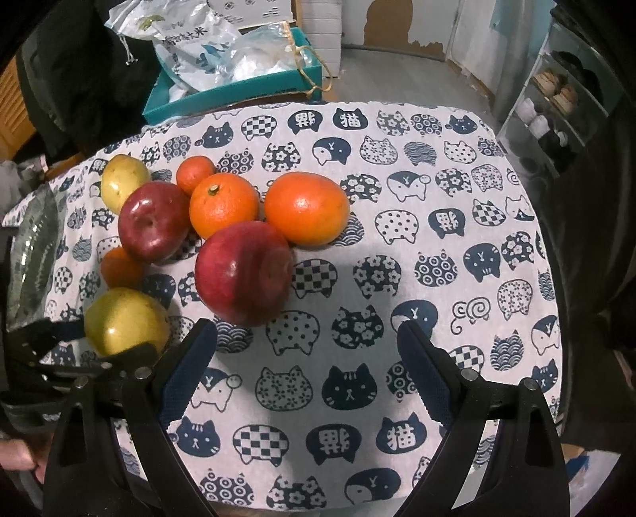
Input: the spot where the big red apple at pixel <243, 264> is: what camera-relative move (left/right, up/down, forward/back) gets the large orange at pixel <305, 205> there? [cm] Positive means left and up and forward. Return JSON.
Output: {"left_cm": 3.6, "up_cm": -4.0, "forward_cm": -2.8}
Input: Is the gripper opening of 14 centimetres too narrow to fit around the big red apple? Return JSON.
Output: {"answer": false}
